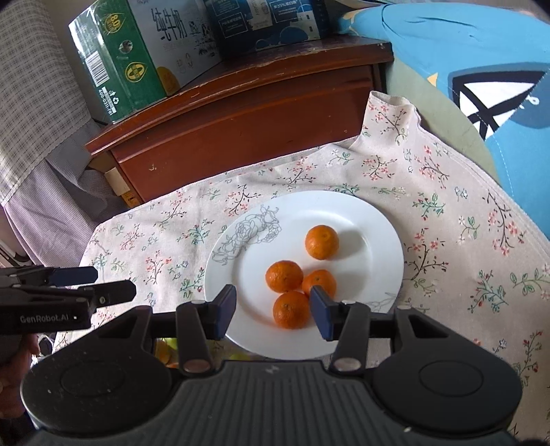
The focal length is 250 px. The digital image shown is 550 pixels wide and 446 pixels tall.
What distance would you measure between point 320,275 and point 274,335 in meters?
0.065

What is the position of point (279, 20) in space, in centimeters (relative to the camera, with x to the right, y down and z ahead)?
(1.8, -42.5, 38.7)

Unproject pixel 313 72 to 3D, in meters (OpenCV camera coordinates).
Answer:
(0.056, -0.207, 0.286)

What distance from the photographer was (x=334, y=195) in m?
0.303

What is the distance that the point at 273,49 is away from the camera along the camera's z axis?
0.406 m

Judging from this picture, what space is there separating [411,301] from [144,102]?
403mm

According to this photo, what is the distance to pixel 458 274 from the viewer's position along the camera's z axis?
0.647ft

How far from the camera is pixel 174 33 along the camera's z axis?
0.991 feet

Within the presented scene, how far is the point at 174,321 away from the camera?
0.085 metres

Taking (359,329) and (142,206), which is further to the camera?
(142,206)

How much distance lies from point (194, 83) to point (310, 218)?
25.9cm

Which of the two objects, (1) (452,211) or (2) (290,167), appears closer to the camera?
(1) (452,211)

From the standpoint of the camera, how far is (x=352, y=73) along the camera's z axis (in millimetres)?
297

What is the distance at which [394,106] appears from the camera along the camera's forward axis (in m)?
0.263

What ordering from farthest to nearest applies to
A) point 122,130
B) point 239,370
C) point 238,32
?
point 238,32 > point 122,130 > point 239,370

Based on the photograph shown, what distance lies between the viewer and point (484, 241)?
17.5 cm

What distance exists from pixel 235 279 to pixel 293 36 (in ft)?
1.563

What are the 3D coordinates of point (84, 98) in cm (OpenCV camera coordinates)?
(-56.9, -40.2, 54.3)

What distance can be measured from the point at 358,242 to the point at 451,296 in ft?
0.371

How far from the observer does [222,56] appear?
1.618 ft

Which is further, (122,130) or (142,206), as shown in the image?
(142,206)

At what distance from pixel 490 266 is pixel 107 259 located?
520mm

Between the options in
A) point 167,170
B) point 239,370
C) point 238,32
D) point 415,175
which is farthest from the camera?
point 238,32
